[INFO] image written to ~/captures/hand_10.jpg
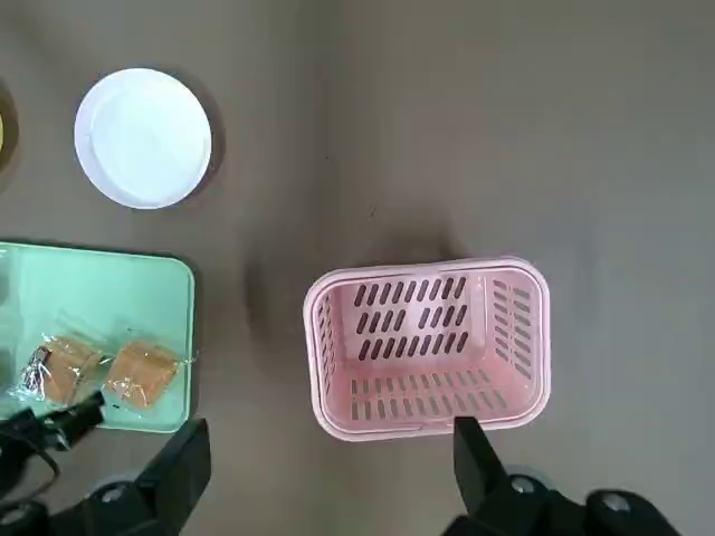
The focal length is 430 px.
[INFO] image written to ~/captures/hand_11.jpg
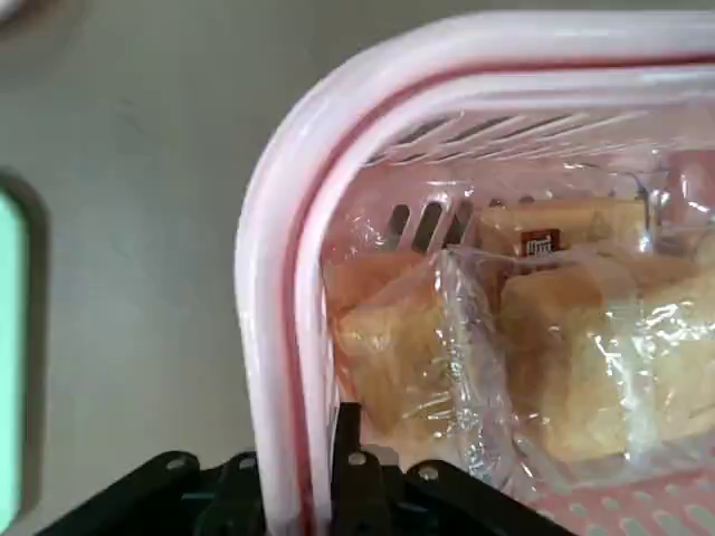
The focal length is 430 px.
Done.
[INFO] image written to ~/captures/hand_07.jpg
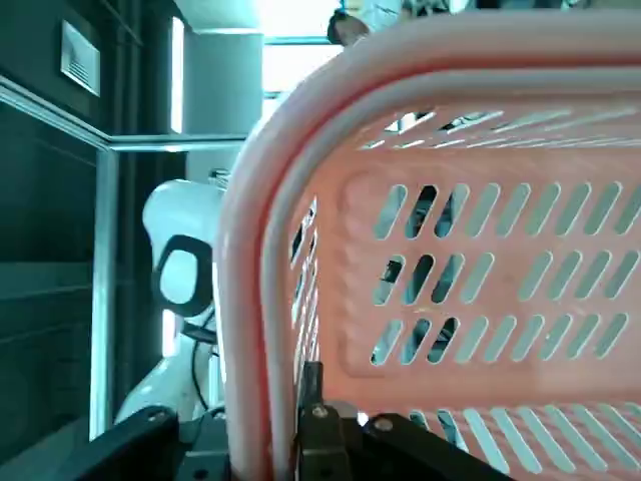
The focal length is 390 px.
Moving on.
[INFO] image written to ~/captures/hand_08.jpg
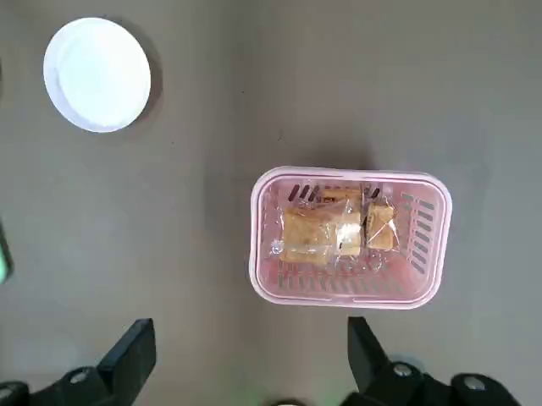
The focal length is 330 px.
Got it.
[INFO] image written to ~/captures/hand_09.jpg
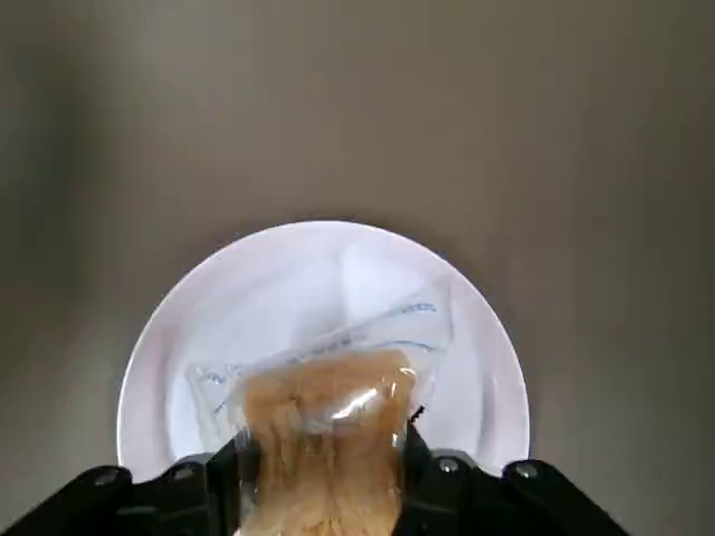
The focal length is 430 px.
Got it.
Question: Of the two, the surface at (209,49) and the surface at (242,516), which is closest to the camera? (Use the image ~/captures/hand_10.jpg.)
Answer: The surface at (209,49).

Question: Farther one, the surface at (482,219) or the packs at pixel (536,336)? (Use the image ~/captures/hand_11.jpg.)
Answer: The surface at (482,219).

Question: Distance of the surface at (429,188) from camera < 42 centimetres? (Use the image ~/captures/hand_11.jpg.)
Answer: Yes.

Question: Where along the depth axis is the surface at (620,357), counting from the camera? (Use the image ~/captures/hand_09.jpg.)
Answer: 21.9 centimetres.

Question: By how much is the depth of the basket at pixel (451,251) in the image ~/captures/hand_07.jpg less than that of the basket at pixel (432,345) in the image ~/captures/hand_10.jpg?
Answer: 41.5 centimetres.

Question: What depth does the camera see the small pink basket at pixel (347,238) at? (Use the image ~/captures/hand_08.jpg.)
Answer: 50.2 centimetres.

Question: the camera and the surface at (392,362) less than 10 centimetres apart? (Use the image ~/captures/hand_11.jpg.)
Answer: No.

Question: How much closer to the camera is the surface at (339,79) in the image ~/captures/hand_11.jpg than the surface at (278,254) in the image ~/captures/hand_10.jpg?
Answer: 54.7 centimetres.

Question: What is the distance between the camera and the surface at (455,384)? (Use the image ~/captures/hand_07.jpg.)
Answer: 24.1 centimetres.

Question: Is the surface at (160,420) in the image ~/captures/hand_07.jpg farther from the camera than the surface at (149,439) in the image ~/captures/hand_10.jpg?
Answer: No.

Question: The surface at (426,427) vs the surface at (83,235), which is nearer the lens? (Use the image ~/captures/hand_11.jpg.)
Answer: The surface at (426,427).

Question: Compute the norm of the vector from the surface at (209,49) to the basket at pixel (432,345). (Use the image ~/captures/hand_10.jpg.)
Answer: 52.0 centimetres.

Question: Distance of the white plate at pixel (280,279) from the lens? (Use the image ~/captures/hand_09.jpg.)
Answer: 21.3 centimetres.

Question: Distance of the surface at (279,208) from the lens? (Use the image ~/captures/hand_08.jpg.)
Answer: 58.9 centimetres.

